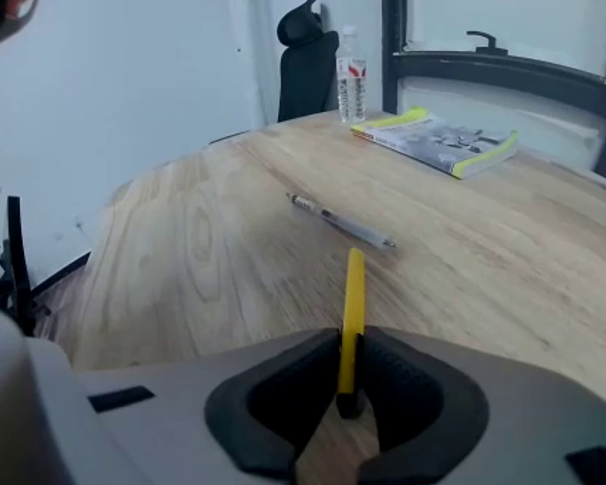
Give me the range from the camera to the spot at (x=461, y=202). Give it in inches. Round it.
7 inches.

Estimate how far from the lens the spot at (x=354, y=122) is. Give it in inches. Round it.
18 inches.

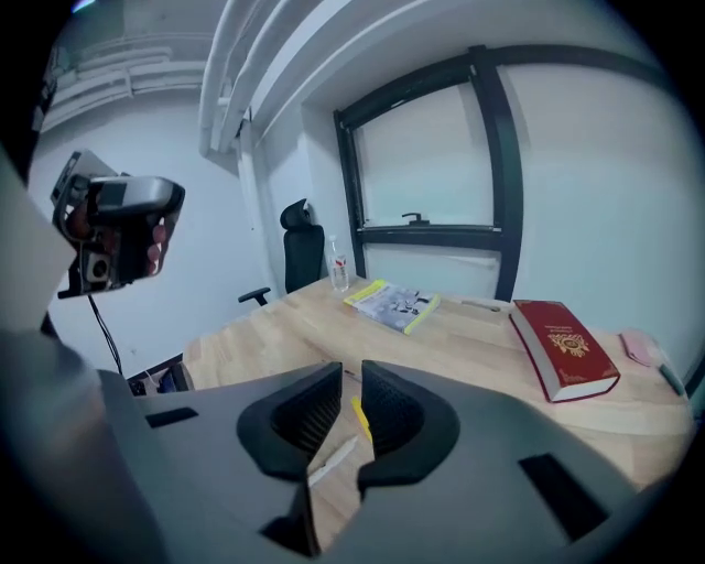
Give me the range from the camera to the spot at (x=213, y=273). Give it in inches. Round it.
50 inches.

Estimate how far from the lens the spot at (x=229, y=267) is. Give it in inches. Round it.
54 inches.

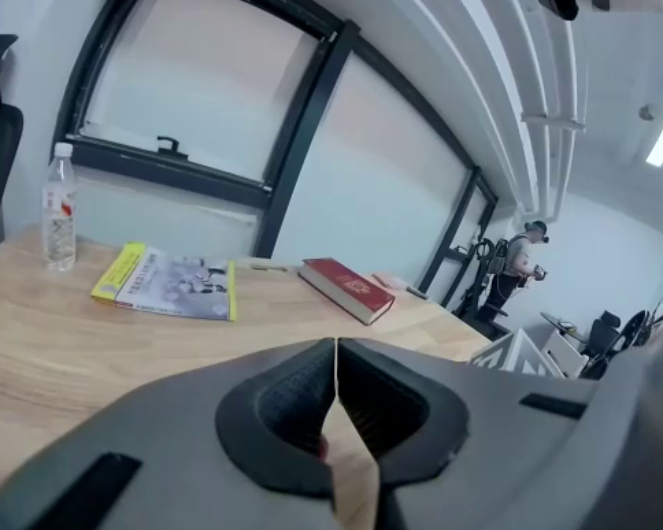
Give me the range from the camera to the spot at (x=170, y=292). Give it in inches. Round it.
13 inches.

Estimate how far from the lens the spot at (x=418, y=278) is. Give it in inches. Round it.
80 inches.

